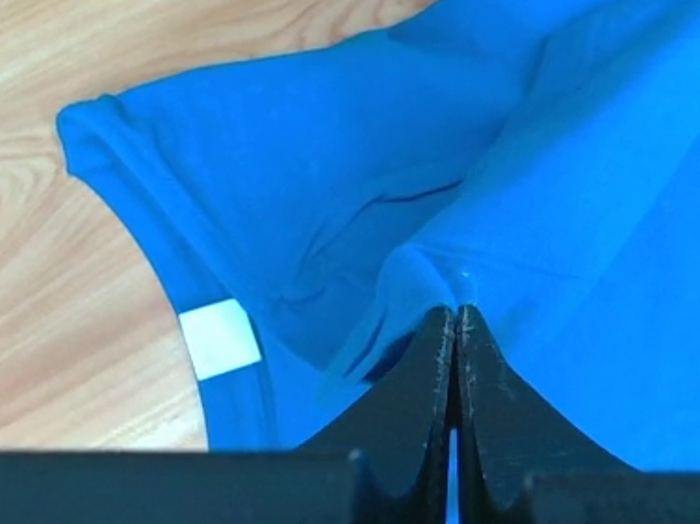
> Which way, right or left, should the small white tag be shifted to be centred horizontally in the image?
right
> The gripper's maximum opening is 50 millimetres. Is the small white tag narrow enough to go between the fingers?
Yes
